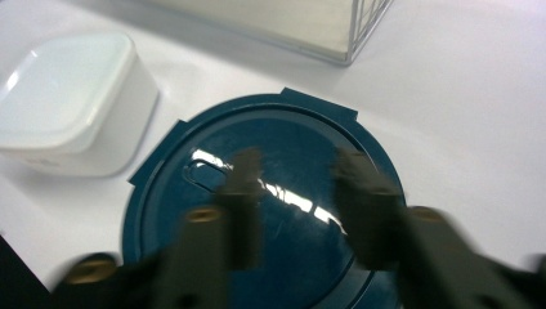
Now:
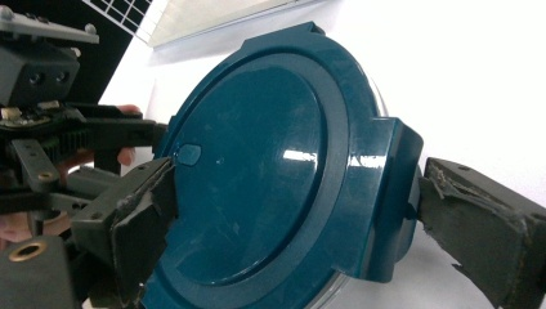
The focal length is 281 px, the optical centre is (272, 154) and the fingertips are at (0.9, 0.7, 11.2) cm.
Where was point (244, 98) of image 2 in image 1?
[282, 150]
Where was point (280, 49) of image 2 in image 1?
[324, 119]
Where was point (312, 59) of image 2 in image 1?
[355, 147]
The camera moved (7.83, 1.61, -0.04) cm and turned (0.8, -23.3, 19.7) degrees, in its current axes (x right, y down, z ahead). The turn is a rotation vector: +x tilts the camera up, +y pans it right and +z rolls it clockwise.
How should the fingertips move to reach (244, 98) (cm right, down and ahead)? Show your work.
Same point in image 1: (282, 150)
Lens distortion: small
Without the rotation = (282, 150) rotated by (-0.8, 23.3, -19.7) degrees = (401, 129)
Disparity in x = 401 − 244 = 157 px
Pixels from centre = 401 − 272 = 129 px
Depth = (focal length × move right − pixels from centre × move ahead) ÷ disparity = (281 × 7.83 − 129 × (-0.04)) ÷ 157 = (2200.23 − (-5.16)) ÷ 157 = 2205.39 ÷ 157 = 14.0 cm
Right of the camera = (x − centre x) × depth ÷ focal length = (244 − 272) × 14.0 ÷ 281 = -1.4 cm
Down from the camera = (y − centre y) × depth ÷ focal length = (98 − 154) × 14.0 ÷ 281 = -2.8 cm
Offset = (right, down, depth) − fingertips = (-1.4, -2.8, 14.0) − (0.9, 0.7, 11.2) = (-2.3, -3.5, 2.8) cm
Between the fingers? no
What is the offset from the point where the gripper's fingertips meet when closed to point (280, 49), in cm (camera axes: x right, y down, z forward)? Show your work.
Same point in image 1: (324, 119)
Lens distortion: small
Without the rotation = (324, 119) rotated by (-0.8, 23.3, -19.7) degrees = (439, 78)
Disparity in x = 439 − 280 = 159 px
Pixels from centre = 439 − 272 = 167 px
Depth = (focal length × move right − pixels from centre × move ahead) ÷ disparity = (281 × 7.83 − 167 × (-0.04)) ÷ 159 = (2200.23 − (-6.68)) ÷ 159 = 2206.91 ÷ 159 = 13.9 cm
Right of the camera = (x − centre x) × depth ÷ focal length = (280 − 272) × 13.9 ÷ 281 = 0.4 cm
Down from the camera = (y − centre y) × depth ÷ focal length = (49 − 154) × 13.9 ÷ 281 = -5.2 cm
Offset = (right, down, depth) − fingertips = (0.4, -5.2, 13.9) − (0.9, 0.7, 11.2) = (-0.5, -5.9, 2.7) cm
Between the fingers? no
